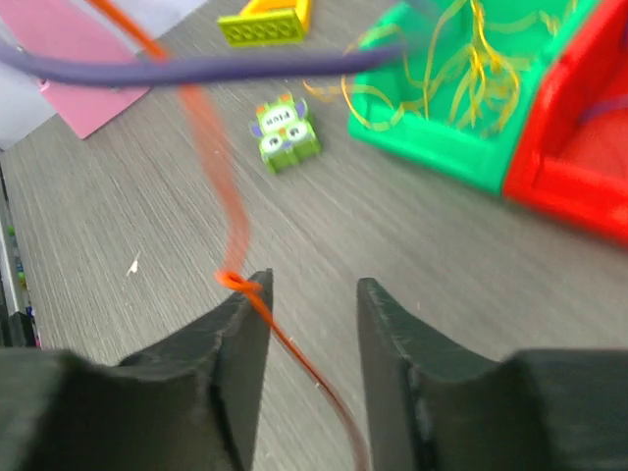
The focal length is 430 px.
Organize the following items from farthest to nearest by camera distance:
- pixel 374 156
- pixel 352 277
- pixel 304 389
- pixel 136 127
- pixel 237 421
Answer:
pixel 136 127, pixel 374 156, pixel 352 277, pixel 304 389, pixel 237 421

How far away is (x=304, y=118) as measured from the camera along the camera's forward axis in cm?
35.8

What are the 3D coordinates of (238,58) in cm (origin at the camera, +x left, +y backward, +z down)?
(8.4, -47.8, -20.0)

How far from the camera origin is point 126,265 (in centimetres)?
36.8

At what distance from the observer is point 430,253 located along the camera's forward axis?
27.8 cm

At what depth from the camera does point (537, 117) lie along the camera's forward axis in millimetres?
224

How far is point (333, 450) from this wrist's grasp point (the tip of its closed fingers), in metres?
0.137

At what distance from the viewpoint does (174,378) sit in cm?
5.2

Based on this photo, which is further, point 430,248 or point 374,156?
point 374,156

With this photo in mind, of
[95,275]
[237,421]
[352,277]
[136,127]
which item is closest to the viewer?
[237,421]

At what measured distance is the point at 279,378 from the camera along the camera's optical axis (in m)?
0.270

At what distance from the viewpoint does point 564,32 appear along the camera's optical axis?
22.9cm

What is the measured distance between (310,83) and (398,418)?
0.380 metres

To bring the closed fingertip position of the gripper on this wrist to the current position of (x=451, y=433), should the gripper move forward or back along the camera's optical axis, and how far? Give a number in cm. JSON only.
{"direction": "back", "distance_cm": 9.6}

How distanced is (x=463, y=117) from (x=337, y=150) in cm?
10.3

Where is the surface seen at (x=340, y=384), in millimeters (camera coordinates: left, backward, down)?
(-16, -255, 90)

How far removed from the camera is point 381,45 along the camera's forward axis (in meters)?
0.287

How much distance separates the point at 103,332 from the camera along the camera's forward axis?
1.110 ft

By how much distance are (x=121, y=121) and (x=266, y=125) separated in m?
0.219

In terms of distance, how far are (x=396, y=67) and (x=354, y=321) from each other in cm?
18.7

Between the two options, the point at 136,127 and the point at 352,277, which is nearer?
the point at 352,277

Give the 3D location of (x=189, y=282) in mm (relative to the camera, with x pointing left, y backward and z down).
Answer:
(98, -335, 37)

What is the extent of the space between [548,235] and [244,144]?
26.4cm

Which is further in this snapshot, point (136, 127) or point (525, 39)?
point (136, 127)

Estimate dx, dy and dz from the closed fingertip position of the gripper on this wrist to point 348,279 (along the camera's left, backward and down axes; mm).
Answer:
(-24, -139, 12)

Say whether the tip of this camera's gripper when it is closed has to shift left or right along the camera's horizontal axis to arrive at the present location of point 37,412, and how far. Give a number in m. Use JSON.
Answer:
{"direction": "left", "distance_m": 0.021}

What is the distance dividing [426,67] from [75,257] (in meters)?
0.352
